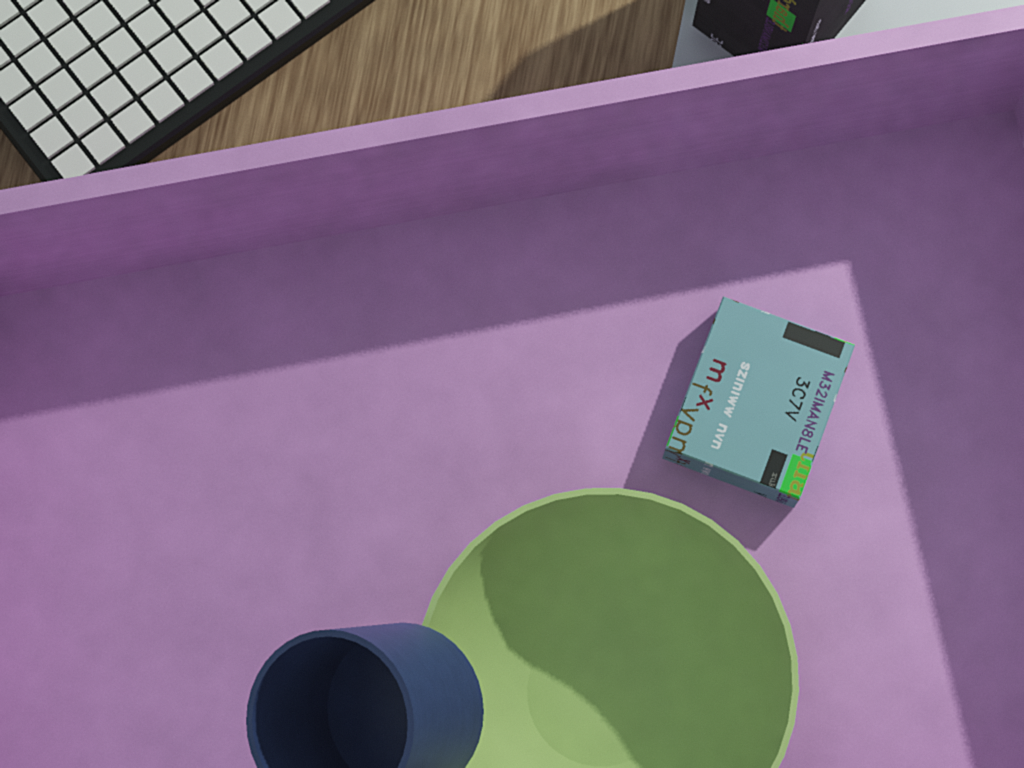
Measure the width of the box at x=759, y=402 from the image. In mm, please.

70 mm

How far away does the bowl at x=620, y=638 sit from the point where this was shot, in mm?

1129 mm

